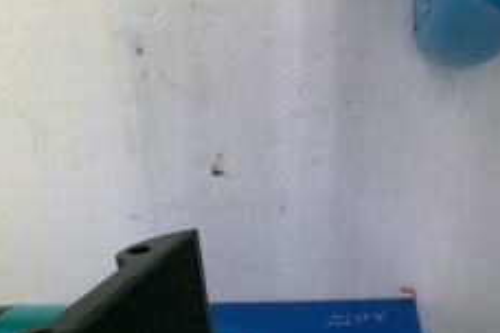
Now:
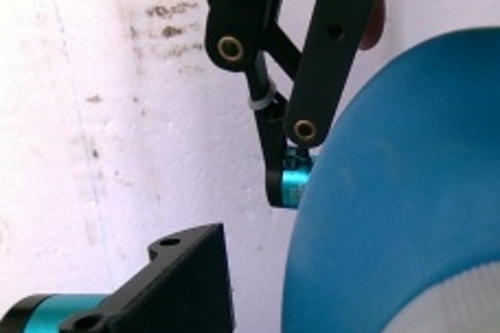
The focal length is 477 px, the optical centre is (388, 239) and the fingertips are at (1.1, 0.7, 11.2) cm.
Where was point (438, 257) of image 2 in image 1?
out of view
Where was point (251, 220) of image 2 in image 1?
[305, 128]
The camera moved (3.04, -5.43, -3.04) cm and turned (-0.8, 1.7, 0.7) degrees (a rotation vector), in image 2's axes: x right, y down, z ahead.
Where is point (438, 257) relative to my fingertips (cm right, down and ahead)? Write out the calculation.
Match in image 1: out of view, so can't triangulate
Estimated depth ≈ 6.5 cm
Right of the camera = (x - centre x) · depth / focal length = (438 - 388) · 6.5 / 477 = 0.7 cm
Down from the camera = (y - centre y) · depth / focal length = (257 - 239) · 6.5 / 477 = 0.2 cm
From the fingertips = (right, down, depth) - fingertips = (0.7, 0.2, 6.5) - (1.1, 0.7, 11.2) = (-0.4, -0.5, -4.7) cm
Between the fingers? no
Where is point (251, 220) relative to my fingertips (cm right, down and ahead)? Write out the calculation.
Match in image 1: (305, 128)
Lens distortion: small
With the camera's turn undone = (305, 128) rotated by (0.8, -1.7, -0.7) degrees = (289, 121)
Disparity in y = 121 - 220 = -99 px
Pixels from centre = 121 - 239 = -118 px
Depth = (focal length · move down - pixels from centre · move ahead) / disparity = (477 · (-5.43) - (-118) · (-3.04)) / (-99) = (-2590.11 - 358.72) / (-99) = -2948.83 / (-99) = 29.8 cm
Right of the camera = (x - centre x) · depth / focal length = (251 - 388) · 29.8 / 477 = -8.6 cm
Down from the camera = (y - centre y) · depth / focal length = (220 - 239) · 29.8 / 477 = -1.2 cm
From the fingertips = (right, down, depth) - fingertips = (-8.6, -1.2, 29.8) - (1.1, 0.7, 11.2) = (-9.7, -1.9, 18.6) cm
Between the fingers? no
